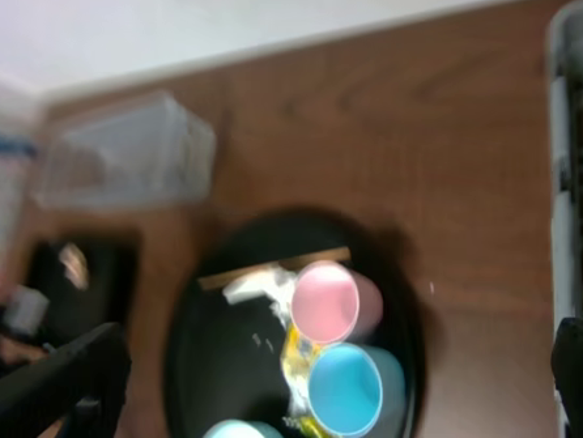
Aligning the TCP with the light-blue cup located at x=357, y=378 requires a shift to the right.
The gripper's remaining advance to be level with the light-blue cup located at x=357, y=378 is 0.256 meters.
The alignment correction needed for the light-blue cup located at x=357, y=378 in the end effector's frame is 0.019 meters to the right and 0.283 meters down.
